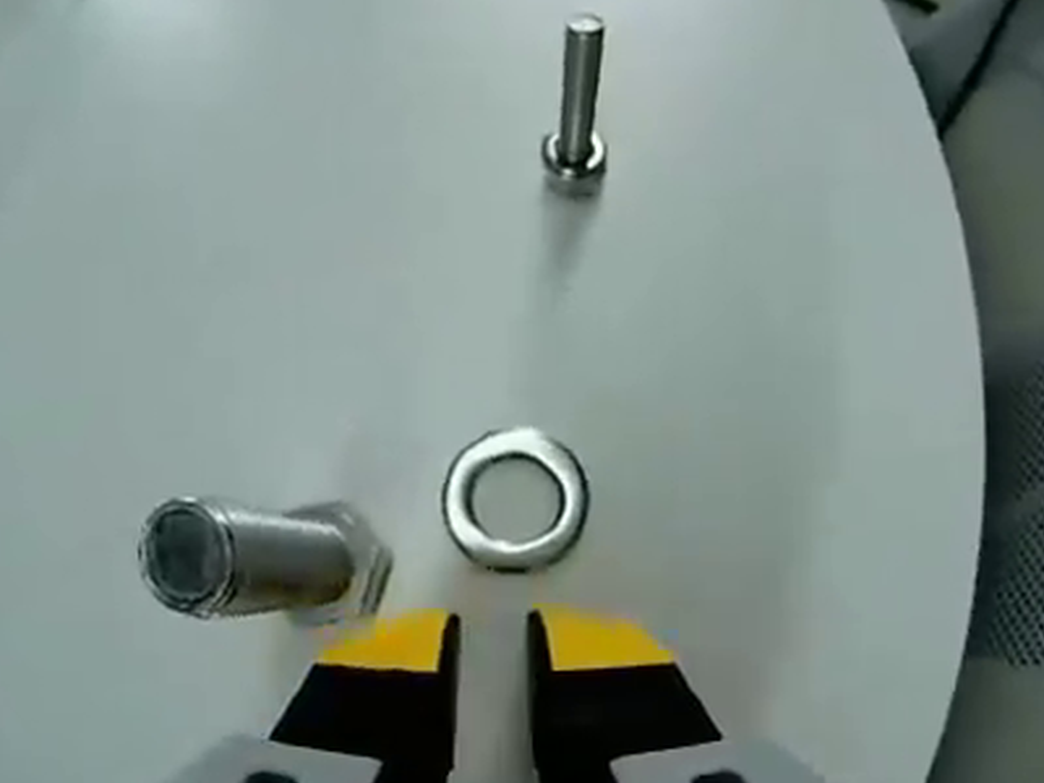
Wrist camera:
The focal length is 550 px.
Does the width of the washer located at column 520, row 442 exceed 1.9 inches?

no

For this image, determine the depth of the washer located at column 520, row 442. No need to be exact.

0.14 meters

